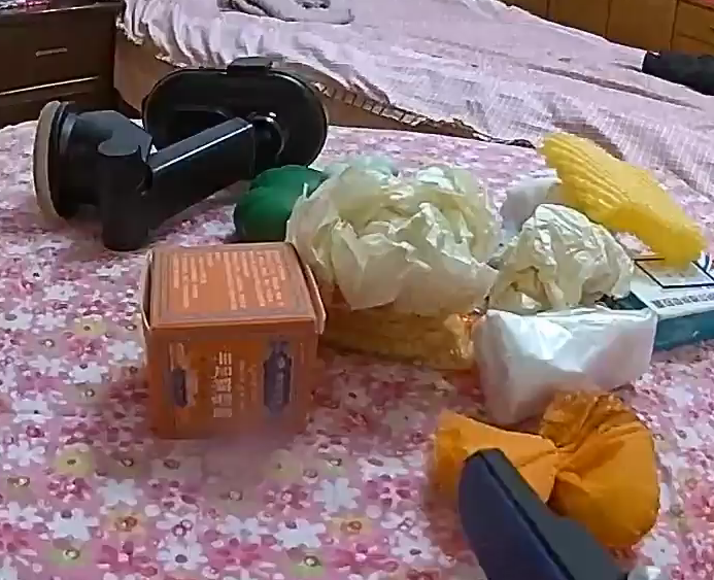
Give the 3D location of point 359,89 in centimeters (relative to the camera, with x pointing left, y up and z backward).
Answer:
(-1.3, 36.3, -111.7)

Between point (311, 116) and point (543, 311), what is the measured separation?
18.4 centimetres

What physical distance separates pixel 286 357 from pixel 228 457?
36 millimetres

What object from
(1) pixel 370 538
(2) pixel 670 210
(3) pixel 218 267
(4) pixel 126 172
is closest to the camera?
(1) pixel 370 538

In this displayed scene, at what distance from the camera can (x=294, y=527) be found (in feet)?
0.538

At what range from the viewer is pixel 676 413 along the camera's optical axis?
225 mm

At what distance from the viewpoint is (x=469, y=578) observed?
0.154 m

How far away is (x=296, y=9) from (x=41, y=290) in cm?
150.7

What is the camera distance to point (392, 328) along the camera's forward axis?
229 mm

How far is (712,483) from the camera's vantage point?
19.2 cm

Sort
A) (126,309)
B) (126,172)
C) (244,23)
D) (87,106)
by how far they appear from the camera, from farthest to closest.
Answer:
(87,106)
(244,23)
(126,172)
(126,309)

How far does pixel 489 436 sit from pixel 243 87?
0.256 meters

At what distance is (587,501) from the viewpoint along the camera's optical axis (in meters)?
0.157

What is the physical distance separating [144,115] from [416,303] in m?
0.247

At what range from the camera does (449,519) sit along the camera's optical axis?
0.172 m

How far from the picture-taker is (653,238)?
281mm

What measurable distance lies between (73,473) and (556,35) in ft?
7.228

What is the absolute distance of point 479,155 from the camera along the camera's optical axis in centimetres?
46.8

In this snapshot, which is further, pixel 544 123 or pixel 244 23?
pixel 244 23

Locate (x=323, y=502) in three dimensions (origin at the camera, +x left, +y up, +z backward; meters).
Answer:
(0.008, -0.060, -0.172)

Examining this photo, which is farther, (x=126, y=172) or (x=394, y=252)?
(x=126, y=172)

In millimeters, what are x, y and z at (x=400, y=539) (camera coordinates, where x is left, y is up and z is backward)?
(-14, -67, -164)
